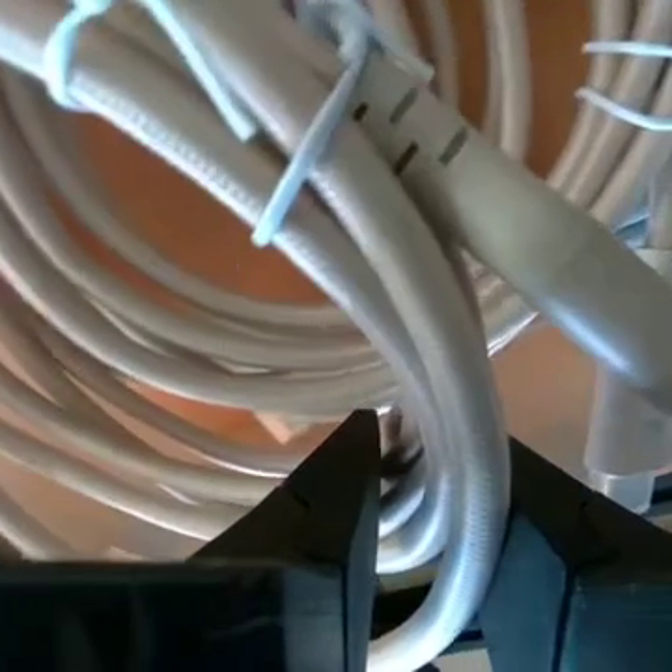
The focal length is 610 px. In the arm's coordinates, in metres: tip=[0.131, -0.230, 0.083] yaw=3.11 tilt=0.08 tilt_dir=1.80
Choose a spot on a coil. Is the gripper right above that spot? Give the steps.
Coil: pixel (462, 532)
Spot straight below the gripper: (411, 447)
Error right in the image: about 0.003 m
Error up in the image: about 0.007 m (as if seen from straight overhead; perspective puts the point's pixel below the landing spot)
Image right, in the arm's axes = (cos(yaw), sin(yaw)) = (cos(3.11), sin(3.11)) = (-1.000, 0.032)
Image up, in the arm's axes = (-sin(yaw), cos(yaw)) = (-0.032, -1.000)
Move = error right * image right + error up * image up = 0.003 * (-1.000, 0.032) + 0.007 * (-0.032, -1.000) = (-0.003, -0.007) m
Goal = tip + move = (0.131, -0.230) + (-0.003, -0.007) = (0.128, -0.237) m
Distance to move = sqrt((-0.003)^2 + (-0.007)^2) = 0.008 m
Lined up (within 0.02 m)? 0.008 < 0.02, so yes
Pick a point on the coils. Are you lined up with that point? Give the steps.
Coils: pixel (129, 318)
Spot straight below the gripper: (411, 447)
Error right in the image: about -0.059 m
Error up in the image: about 0.013 m
Image right, in the arm's axes = (cos(yaw), sin(yaw)) = (cos(3.11), sin(3.11)) = (-1.000, 0.032)
Image up, in the arm's axes = (-sin(yaw), cos(yaw)) = (-0.032, -1.000)
Move = error right * image right + error up * image up = -0.059 * (-1.000, 0.032) + 0.013 * (-0.032, -1.000) = (0.059, -0.015) m
Goal = tip + move = (0.131, -0.230) + (0.059, -0.015) = (0.190, -0.245) m
Distance to move = sqrt(0.059^2 + (-0.015)^2) = 0.061 m
Lined up (within 0.02 m)? 0.061 >= 0.02, so no
